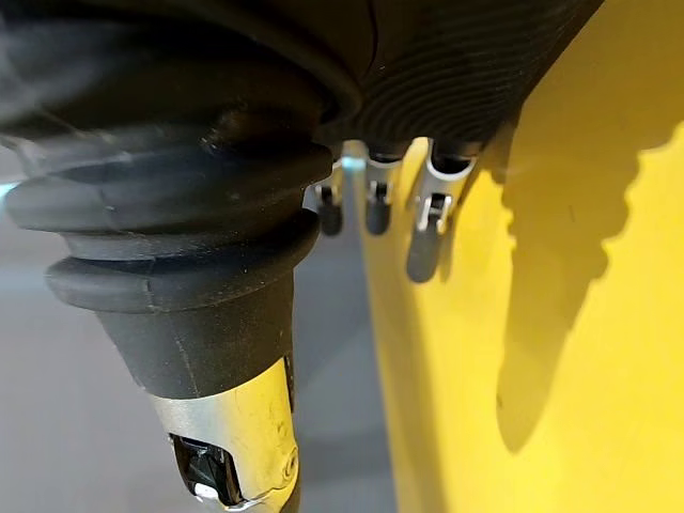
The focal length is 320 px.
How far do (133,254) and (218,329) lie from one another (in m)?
0.023

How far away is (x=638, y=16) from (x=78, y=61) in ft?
0.435

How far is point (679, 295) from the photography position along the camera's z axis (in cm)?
8.7

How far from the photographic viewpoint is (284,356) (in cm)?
9.0

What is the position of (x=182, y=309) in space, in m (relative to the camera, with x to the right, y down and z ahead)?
(-0.030, 0.008, 0.063)

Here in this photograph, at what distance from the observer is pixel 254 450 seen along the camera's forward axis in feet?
0.294

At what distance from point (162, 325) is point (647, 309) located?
0.442ft

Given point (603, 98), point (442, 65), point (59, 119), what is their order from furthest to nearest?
point (603, 98), point (442, 65), point (59, 119)

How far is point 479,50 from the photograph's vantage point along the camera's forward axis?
69mm

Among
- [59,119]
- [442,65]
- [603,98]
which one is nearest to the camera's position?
[59,119]

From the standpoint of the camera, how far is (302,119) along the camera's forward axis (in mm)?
63

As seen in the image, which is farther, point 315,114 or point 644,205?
point 644,205

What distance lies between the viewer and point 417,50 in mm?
67

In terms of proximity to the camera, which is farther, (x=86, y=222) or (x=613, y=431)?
(x=613, y=431)

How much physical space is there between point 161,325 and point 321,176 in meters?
0.047

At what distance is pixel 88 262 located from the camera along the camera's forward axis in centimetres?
6.2

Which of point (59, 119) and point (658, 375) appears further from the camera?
point (658, 375)

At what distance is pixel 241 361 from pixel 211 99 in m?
0.056

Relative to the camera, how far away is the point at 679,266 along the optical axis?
86 mm

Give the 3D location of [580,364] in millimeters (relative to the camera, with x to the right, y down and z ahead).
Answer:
(97, 37, 127)

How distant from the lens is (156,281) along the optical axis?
0.059m

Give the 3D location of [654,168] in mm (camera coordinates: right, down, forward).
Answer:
(90, -29, 89)
